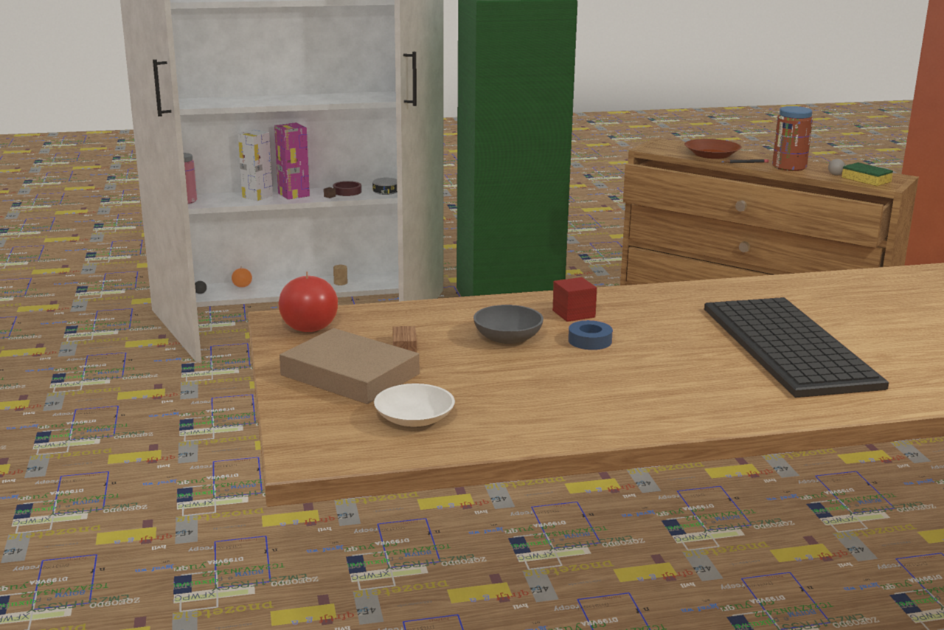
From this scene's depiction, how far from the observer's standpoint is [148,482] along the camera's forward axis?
2.61 m

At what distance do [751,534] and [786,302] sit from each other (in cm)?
88.1

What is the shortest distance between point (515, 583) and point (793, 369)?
96.0 cm

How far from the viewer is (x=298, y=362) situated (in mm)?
1473

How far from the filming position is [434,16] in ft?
10.89

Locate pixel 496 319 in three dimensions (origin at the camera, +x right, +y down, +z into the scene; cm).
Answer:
(3.6, 0.7, 165.1)

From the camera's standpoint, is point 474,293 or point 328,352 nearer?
point 328,352

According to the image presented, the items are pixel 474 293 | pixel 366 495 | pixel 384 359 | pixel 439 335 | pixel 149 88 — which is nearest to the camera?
pixel 366 495

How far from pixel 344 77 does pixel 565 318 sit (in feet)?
6.93

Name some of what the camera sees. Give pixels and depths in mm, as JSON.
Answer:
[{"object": "bowl", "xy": [508, 323], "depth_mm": 1651}, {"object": "keyboard", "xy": [795, 348], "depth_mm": 1557}]

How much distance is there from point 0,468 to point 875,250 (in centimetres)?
211.1

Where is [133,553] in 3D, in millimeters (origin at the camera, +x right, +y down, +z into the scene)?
(-693, 489, 2348)

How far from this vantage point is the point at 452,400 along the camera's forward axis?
1.39 metres

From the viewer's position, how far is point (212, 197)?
3590 millimetres

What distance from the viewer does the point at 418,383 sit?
1431 mm

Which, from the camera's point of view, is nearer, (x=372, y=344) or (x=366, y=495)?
(x=366, y=495)

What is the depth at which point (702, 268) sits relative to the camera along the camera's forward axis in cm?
296.4

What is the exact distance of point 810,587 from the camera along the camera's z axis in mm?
2265
